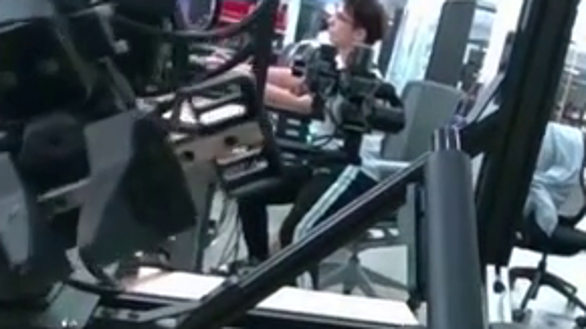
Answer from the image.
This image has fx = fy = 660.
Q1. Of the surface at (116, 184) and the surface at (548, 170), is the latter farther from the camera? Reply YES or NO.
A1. YES

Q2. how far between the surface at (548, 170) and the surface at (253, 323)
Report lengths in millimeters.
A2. About 3051 mm

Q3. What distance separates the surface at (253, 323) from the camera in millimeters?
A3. About 563 mm

